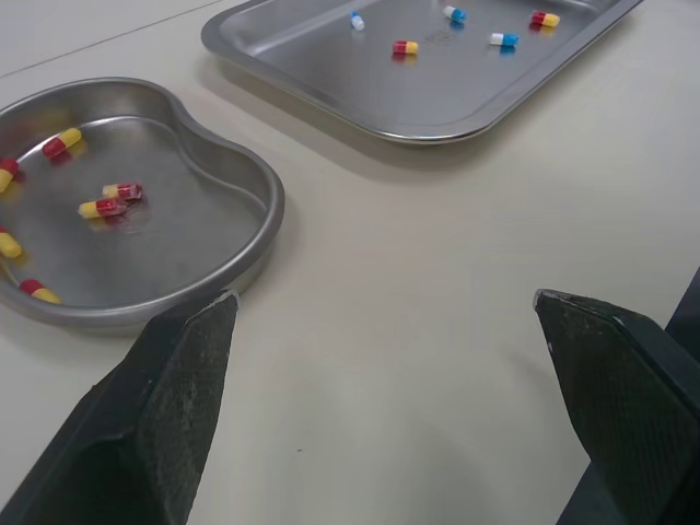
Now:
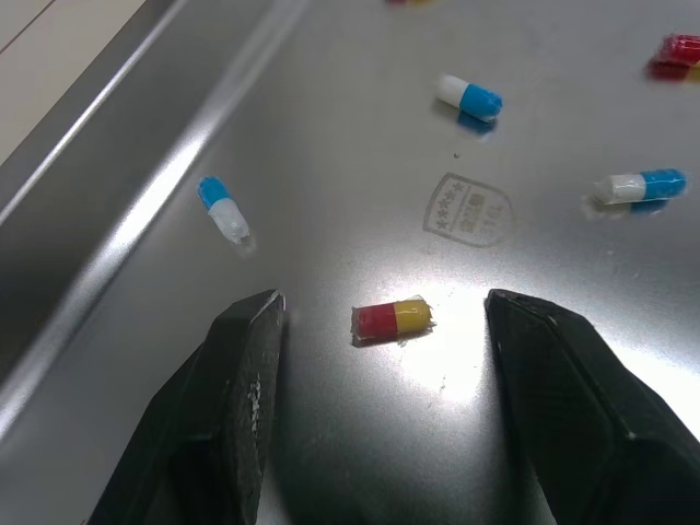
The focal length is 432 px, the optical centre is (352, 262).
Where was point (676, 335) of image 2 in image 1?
[498, 70]
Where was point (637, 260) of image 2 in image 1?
[494, 57]
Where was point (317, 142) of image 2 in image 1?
[392, 17]
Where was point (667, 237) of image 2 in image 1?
[508, 55]
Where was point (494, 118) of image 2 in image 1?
[462, 24]
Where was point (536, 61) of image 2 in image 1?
[485, 15]
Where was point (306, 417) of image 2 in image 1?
[366, 63]
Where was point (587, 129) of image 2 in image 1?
[495, 32]
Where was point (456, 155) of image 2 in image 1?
[443, 29]
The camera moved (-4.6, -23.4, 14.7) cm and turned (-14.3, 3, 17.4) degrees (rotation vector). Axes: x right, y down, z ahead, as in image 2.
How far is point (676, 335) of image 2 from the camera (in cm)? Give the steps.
In image 1: (498, 70)
Lens distortion: small
Corrected for the turn = (498, 70) rotated by (14.3, -3, -17.4) degrees = (405, -113)
Shift in y = -113 - 335 = -448 px
Pixels from centre = -113 - 262 = -375 px
Depth = (focal length · move down - pixels from centre · move ahead) / shift = (432 · (-23.4) - (-375) · 14.7) / (-448) = (-10108.8 - (-5512.5)) / (-448) = -4596.3 / (-448) = 10.3 cm
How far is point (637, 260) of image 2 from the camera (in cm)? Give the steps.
In image 1: (494, 57)
Lens distortion: small
Corrected for the turn = (494, 57) rotated by (14.3, -3, -17.4) degrees = (396, -129)
Shift in y = -129 - 260 = -389 px
Pixels from centre = -129 - 262 = -391 px
Depth = (focal length · move down - pixels from centre · move ahead) / shift = (432 · (-23.4) - (-391) · 14.7) / (-389) = (-10108.8 - (-5747.7)) / (-389) = -4361.1 / (-389) = 11.2 cm
